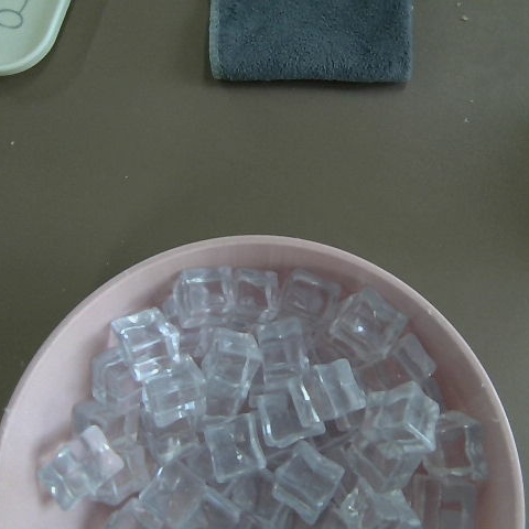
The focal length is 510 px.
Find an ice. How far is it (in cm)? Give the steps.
Location: (309, 478)
Edges: (288, 505), (323, 457)
Apparent size = sqrt((323 - 288)**2 + (505 - 457)**2) = 59 px
Physical size ~ 2.5 cm
Distance = focal length * physical size / apparent size = 510 * 2.5 / 59 = 21.6 cm
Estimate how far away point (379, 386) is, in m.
0.244
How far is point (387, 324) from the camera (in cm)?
23.4
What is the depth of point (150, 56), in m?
0.322
